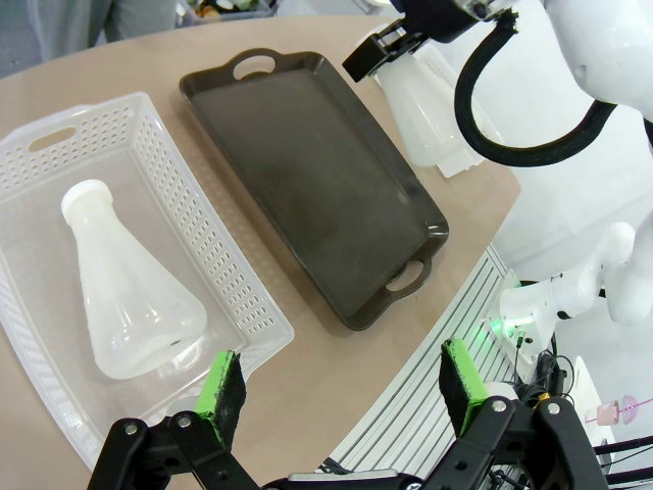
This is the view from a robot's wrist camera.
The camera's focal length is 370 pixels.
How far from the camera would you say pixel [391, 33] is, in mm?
That's 320 mm.
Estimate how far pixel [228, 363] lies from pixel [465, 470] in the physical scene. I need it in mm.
It comes to 84 mm.
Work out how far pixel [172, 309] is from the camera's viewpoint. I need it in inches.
Somewhere near 10.7 in.
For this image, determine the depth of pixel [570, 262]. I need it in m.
About 1.378 m from the camera.
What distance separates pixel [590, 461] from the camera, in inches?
The depth is 2.4 in.
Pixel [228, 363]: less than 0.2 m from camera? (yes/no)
yes
